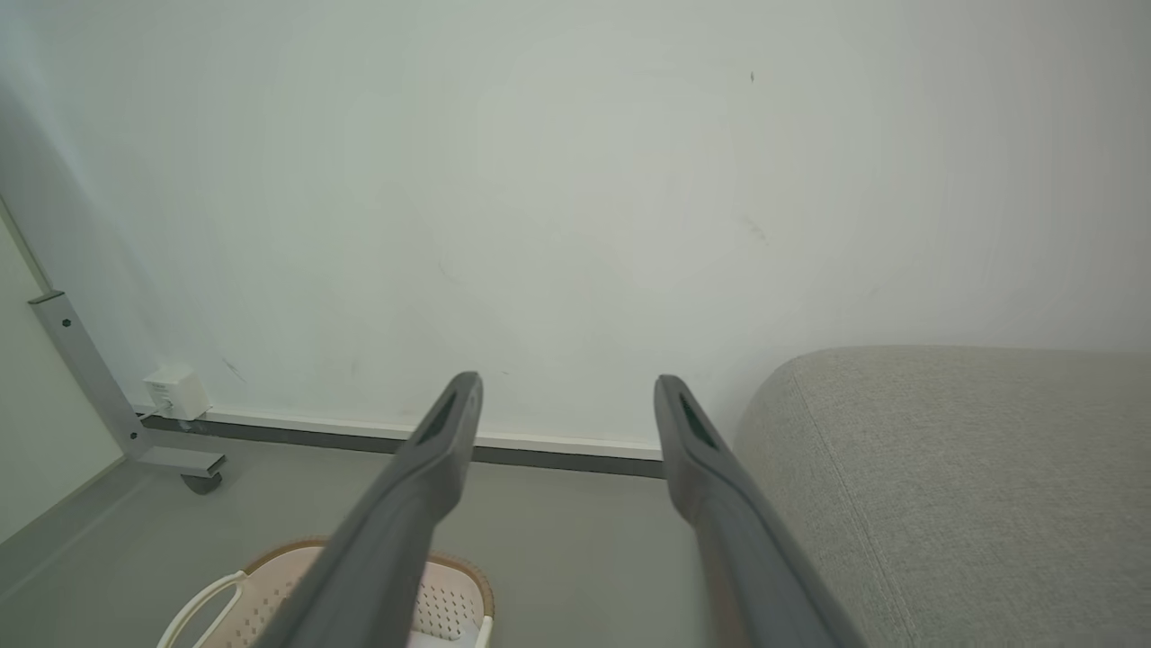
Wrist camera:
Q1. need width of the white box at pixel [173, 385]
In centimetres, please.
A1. About 10.1 cm

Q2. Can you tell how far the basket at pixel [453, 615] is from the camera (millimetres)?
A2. About 506 mm

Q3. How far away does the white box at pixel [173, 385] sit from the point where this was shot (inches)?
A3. About 32.4 in

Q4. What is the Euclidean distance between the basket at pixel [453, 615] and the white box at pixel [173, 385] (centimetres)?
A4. About 74.6 cm

